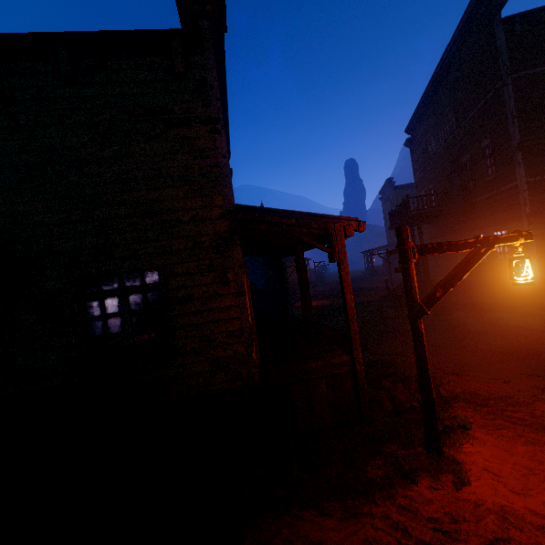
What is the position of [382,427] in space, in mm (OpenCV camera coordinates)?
(1895, 2654, 5068)

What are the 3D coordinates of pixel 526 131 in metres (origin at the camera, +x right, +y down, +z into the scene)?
(9.61, -5.35, 10.79)

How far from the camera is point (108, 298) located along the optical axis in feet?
46.7

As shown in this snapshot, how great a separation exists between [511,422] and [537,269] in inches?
353

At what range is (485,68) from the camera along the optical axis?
12.0m

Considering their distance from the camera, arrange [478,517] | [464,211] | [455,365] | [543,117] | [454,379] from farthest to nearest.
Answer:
1. [464,211]
2. [543,117]
3. [455,365]
4. [454,379]
5. [478,517]

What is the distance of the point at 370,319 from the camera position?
1374 centimetres

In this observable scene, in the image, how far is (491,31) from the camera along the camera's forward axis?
1122 cm

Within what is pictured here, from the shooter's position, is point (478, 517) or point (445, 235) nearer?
point (478, 517)

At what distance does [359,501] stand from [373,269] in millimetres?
37546

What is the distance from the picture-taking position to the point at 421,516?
342cm

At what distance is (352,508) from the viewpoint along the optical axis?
11.9 feet

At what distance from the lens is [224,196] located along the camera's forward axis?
16.5 ft

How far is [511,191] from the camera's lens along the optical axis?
38.0ft

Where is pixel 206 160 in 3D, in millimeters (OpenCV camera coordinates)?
(-1140, -1952, 5017)

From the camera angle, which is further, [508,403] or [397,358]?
[397,358]

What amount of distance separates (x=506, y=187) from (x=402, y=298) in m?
7.98

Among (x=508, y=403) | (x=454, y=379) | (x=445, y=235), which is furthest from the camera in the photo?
(x=445, y=235)

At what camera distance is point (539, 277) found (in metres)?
10.9

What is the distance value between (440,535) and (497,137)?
14.4 meters

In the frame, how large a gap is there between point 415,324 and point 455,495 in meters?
2.06

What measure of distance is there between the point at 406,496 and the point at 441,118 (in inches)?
787
